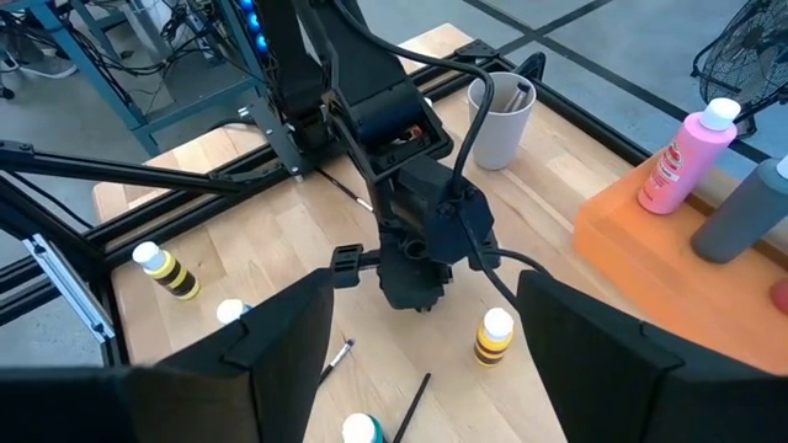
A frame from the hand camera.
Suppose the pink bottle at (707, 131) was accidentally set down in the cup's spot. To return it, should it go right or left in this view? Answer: right
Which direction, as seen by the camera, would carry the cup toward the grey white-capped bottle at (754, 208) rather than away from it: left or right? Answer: right
